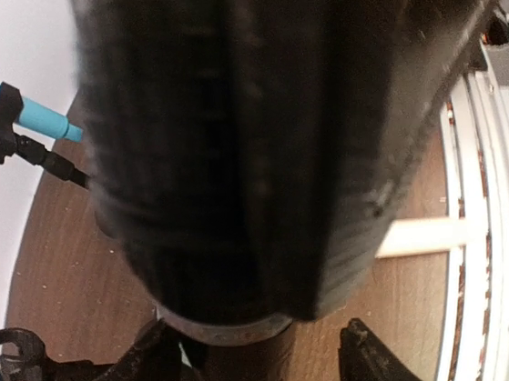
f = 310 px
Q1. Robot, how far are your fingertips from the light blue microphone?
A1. About 34.0 centimetres

